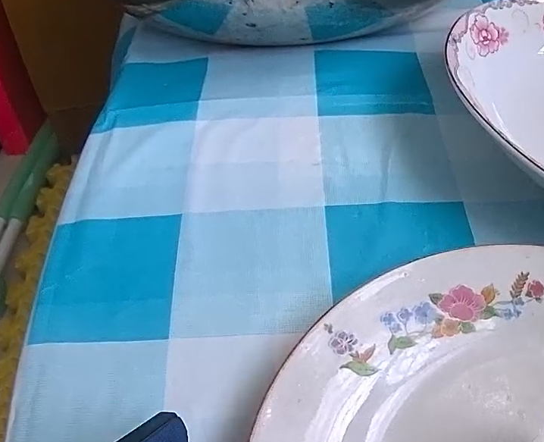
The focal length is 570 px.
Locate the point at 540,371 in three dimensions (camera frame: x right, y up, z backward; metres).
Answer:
(0.085, -0.047, -0.161)

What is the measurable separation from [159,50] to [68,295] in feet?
0.542

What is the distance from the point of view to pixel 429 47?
0.979 ft

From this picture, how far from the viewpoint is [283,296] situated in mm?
196

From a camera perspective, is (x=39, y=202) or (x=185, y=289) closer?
(x=185, y=289)

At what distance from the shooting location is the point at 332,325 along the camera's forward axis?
168mm

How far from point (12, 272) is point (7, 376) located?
0.135 m

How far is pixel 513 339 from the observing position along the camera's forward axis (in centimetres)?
16.7

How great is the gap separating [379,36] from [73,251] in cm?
20.1

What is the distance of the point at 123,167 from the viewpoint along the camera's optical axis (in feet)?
0.810

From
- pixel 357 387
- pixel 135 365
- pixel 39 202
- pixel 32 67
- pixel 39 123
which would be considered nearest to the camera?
pixel 357 387

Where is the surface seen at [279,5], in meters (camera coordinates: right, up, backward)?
(0.001, 0.101, -0.253)

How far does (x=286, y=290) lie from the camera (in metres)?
0.198

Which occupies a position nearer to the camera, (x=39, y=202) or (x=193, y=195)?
(x=193, y=195)

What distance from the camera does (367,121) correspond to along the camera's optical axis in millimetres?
256

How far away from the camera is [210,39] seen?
290mm

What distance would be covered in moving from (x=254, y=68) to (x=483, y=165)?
0.421 feet

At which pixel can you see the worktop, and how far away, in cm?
[253,189], 23.2 cm
